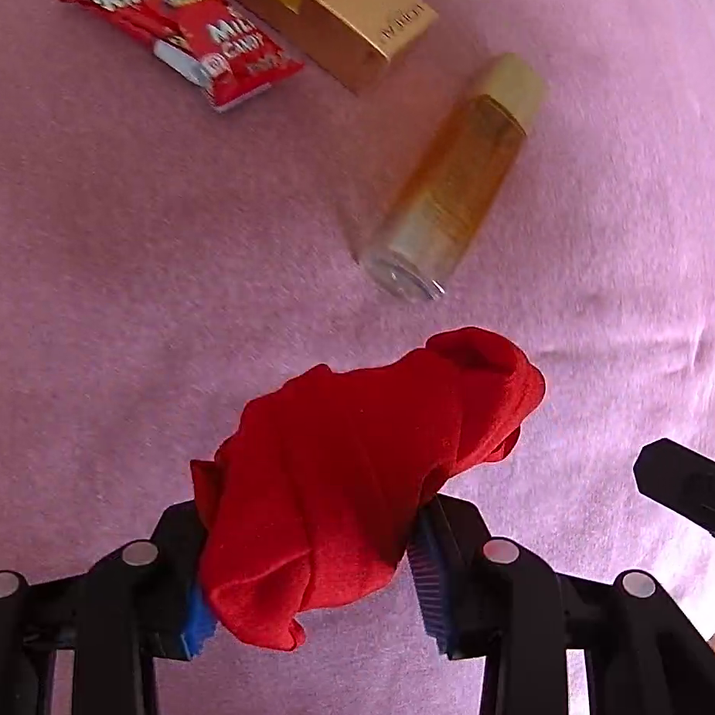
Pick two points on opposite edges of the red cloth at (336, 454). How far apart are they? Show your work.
Actual size ≈ 3.7 cm
Edges: (272, 393), (411, 525)
Apparent size = sqrt((411 - 272)^2 + (525 - 393)^2) = 192 px
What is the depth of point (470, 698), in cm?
19.7
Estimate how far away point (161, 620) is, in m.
0.061
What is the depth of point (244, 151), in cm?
16.3
